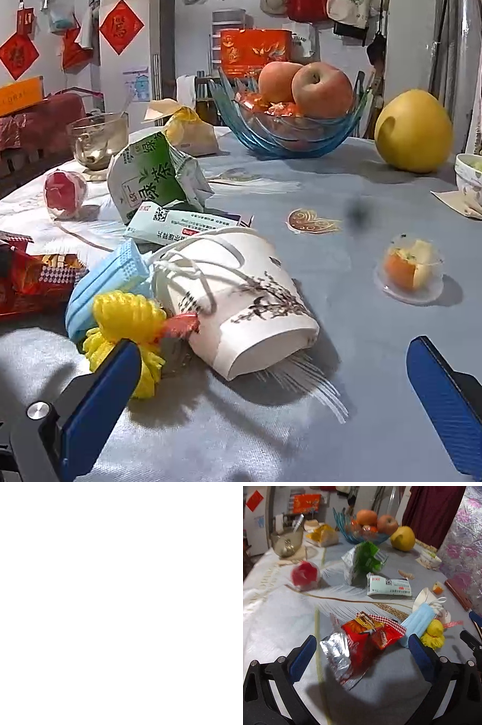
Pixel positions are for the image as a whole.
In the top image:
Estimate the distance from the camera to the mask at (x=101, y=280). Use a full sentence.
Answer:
From the viewpoint of this photo, the mask at (x=101, y=280) is 174 millimeters away.
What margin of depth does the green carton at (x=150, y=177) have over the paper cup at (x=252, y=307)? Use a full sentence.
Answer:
The range offset of the green carton at (x=150, y=177) beyond the paper cup at (x=252, y=307) is 165 millimeters.
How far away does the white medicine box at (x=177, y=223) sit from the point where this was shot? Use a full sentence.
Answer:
From the lens, the white medicine box at (x=177, y=223) is about 257 millimeters away.
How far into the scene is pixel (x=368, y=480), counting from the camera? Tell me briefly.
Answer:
Pixel (x=368, y=480) lies at roughly 108 millimeters from the camera.
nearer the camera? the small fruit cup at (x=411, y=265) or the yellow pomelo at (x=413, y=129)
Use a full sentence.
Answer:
Checking the small fruit cup at (x=411, y=265) against the yellow pomelo at (x=413, y=129), the one with less depth is the small fruit cup.
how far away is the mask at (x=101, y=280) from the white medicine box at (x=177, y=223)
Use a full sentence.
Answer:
From the white medicine box at (x=177, y=223) to the mask at (x=101, y=280) it is 95 millimeters.
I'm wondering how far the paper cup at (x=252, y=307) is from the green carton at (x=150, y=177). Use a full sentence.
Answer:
In the real scene, the green carton at (x=150, y=177) and the paper cup at (x=252, y=307) are separated by 215 millimeters, point to point.
